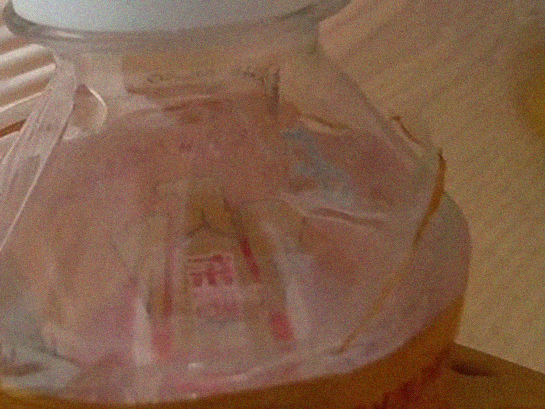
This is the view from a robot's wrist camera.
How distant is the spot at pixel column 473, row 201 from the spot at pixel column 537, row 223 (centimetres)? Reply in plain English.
Looks like 2.3 centimetres.
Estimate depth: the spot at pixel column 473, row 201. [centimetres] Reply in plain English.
It's about 21.5 centimetres away.
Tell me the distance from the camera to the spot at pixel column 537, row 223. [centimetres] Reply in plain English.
Close to 21.7 centimetres.
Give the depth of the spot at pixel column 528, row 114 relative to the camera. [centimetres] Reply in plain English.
Around 23.2 centimetres.
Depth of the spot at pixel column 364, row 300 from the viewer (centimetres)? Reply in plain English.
Roughly 6.3 centimetres.
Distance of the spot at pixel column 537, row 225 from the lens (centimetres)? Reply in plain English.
I'd estimate 21.6 centimetres.
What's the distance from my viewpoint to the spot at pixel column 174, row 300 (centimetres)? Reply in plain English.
The spot at pixel column 174, row 300 sits about 5.9 centimetres away.
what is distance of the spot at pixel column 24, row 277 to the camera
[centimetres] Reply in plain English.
6.3 centimetres, roughly.
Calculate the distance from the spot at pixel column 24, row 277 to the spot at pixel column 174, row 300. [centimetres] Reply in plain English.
Roughly 1.7 centimetres in a straight line.
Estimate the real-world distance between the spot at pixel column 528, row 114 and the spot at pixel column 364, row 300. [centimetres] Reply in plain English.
Roughly 19.3 centimetres.
